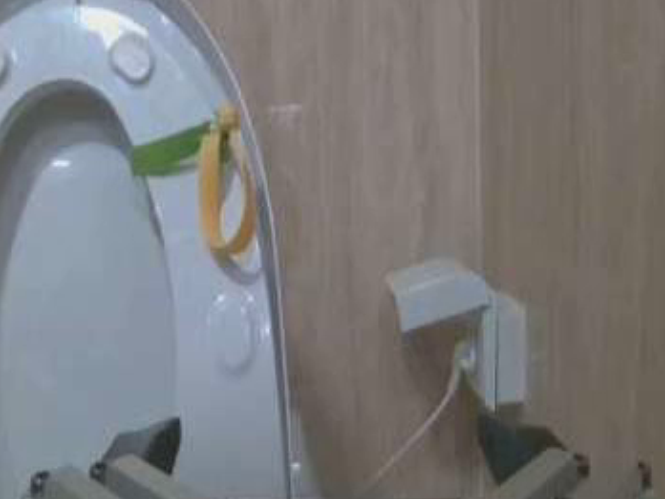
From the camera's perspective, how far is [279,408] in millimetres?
493

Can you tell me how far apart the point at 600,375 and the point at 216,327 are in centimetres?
34.3

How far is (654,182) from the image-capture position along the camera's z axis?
1.571ft

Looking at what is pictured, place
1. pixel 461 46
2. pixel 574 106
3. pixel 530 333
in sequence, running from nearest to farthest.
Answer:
pixel 574 106
pixel 530 333
pixel 461 46

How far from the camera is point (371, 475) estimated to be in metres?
0.875

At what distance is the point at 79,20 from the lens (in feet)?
1.855

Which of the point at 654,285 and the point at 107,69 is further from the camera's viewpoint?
the point at 107,69

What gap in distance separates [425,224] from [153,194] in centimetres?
45.1

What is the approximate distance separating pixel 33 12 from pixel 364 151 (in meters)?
0.443

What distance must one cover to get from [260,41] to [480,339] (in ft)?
1.362

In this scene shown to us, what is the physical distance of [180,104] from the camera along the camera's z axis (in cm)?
54.0

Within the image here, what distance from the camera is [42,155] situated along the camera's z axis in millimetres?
564

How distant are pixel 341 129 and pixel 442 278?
0.219 m

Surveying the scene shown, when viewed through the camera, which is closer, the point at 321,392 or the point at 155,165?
the point at 155,165

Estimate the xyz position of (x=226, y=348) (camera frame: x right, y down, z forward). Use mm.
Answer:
(-86, 61, 495)

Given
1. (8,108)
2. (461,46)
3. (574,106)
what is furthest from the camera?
(461,46)

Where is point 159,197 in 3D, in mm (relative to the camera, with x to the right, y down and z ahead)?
(-149, -33, 523)

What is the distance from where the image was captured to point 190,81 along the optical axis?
548mm

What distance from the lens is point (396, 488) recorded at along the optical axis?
85.3 centimetres

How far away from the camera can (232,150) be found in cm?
51.7

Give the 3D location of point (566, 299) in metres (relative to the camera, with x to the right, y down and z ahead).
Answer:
(0.235, 0.038, 0.624)

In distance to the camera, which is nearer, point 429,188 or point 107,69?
point 107,69

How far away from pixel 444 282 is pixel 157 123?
0.379 metres
